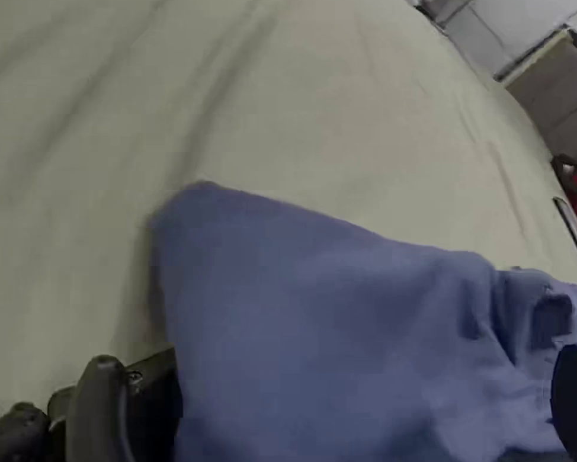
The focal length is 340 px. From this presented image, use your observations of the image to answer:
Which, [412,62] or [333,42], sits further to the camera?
[412,62]

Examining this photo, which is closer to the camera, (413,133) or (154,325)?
(154,325)

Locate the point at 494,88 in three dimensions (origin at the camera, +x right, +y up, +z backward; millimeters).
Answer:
(621, 444, -833)

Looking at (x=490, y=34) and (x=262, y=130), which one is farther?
(x=490, y=34)

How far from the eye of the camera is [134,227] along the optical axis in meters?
0.116

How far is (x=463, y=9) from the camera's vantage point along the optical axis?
2.504 m

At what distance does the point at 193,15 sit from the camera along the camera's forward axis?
193 mm

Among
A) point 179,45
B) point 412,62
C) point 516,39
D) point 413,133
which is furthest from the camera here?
point 516,39

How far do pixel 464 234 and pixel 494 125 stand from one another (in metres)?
0.443

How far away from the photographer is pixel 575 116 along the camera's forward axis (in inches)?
30.49

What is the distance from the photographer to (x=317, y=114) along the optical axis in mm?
214

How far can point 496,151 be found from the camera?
45.0 centimetres

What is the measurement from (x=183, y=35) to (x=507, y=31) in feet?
10.238

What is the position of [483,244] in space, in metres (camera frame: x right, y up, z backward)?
(0.167, -0.015, -0.257)

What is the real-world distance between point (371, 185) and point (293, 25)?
17.1cm

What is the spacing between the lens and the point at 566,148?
800mm

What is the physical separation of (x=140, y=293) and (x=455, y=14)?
12.121 feet

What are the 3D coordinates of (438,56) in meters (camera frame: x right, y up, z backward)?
(0.296, 0.366, -0.583)

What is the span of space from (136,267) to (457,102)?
0.509m

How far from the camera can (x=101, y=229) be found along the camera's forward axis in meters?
0.109

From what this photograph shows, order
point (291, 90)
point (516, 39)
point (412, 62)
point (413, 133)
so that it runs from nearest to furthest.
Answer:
point (291, 90), point (413, 133), point (412, 62), point (516, 39)

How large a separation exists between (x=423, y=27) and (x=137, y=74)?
0.806 metres

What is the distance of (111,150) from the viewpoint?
0.407 ft
